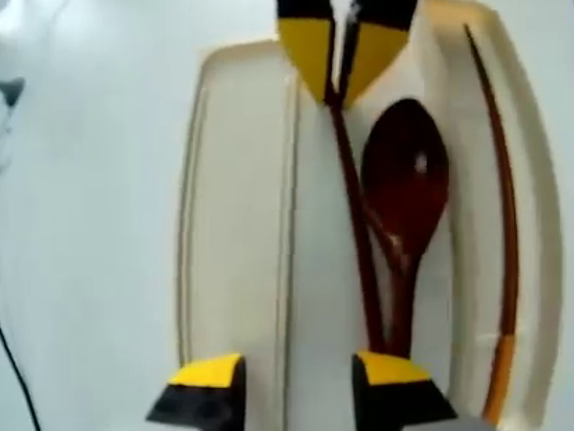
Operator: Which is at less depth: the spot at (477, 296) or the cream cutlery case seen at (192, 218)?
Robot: the spot at (477, 296)
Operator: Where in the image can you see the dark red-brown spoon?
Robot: (406, 185)
